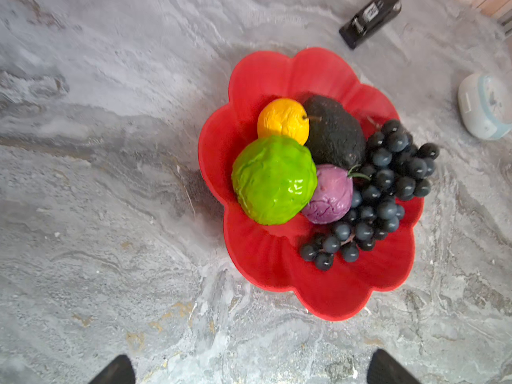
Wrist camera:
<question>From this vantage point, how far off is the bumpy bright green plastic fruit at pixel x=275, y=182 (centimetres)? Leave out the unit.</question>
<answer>22.1</answer>
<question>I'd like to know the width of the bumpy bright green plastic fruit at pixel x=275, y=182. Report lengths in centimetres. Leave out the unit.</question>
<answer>7.1</answer>
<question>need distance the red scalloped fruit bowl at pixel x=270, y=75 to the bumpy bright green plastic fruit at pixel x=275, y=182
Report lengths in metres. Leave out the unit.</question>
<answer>0.113</answer>
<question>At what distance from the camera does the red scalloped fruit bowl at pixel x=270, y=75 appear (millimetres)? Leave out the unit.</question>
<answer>264</answer>
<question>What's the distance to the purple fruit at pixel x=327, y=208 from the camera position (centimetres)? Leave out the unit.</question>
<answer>25.7</answer>
